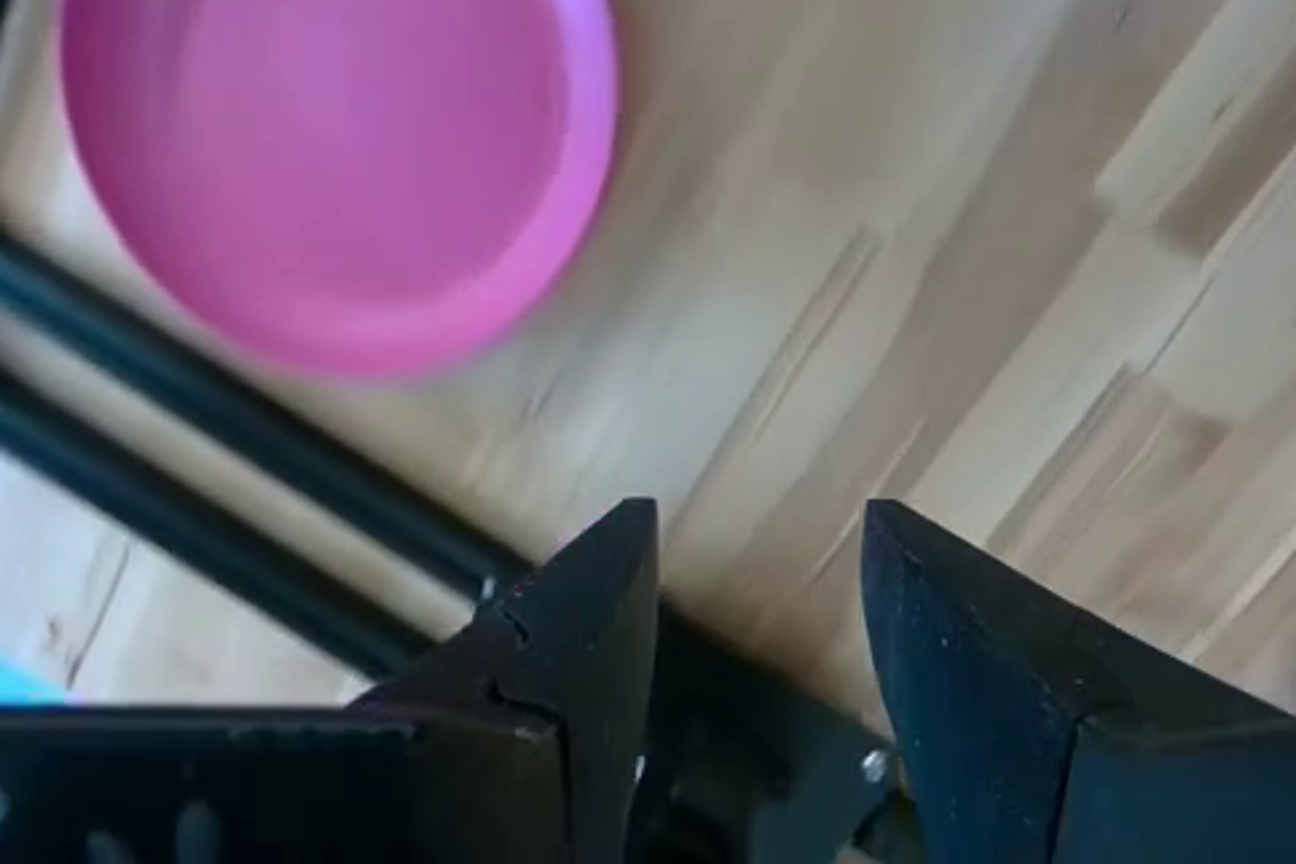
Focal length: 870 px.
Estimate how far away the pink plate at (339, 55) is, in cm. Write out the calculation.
Real size ≈ 18.9 cm
Edge pixels: (76, 136), (613, 136)
Size in the image = 613 - 76 = 537 px
Depth = focal length × real size / size in the image = 870 × 18.9 / 537 = 30.6 cm
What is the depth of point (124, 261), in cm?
33.3
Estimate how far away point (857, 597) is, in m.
0.324
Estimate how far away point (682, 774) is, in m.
0.279
